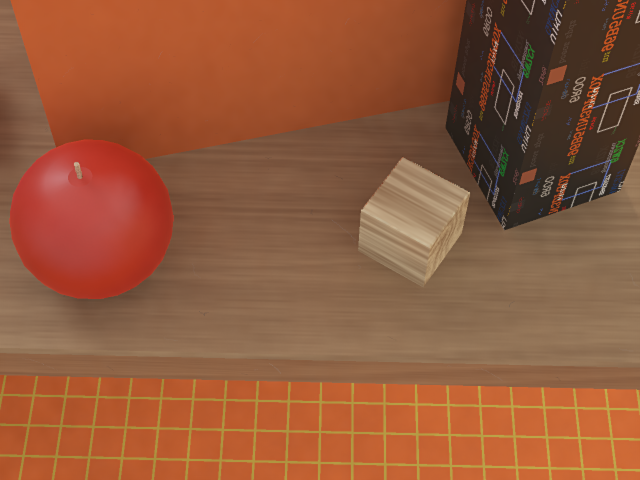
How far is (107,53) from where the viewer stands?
56.1 cm

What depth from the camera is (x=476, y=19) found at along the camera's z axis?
56.0 cm

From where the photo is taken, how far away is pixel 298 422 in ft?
4.587

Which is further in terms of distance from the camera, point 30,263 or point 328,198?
point 328,198

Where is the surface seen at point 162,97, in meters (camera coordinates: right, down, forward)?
(-0.083, -0.075, 0.598)

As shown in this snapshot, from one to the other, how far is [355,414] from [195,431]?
197 mm

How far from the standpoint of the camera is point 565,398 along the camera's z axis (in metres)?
1.419

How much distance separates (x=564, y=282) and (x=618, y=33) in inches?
5.87

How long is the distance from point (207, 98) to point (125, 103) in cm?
4.4

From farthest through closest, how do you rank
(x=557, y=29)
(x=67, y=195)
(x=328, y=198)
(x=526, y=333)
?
(x=328, y=198), (x=526, y=333), (x=67, y=195), (x=557, y=29)

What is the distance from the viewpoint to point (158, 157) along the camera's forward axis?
0.639m

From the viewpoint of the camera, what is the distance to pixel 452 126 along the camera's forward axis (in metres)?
0.639

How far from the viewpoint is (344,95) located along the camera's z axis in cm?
63.5

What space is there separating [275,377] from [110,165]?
0.140 meters

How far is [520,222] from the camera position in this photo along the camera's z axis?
2.014 feet

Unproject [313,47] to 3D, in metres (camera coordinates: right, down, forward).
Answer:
(-0.003, -0.100, 0.595)

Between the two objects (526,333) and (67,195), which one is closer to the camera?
(67,195)
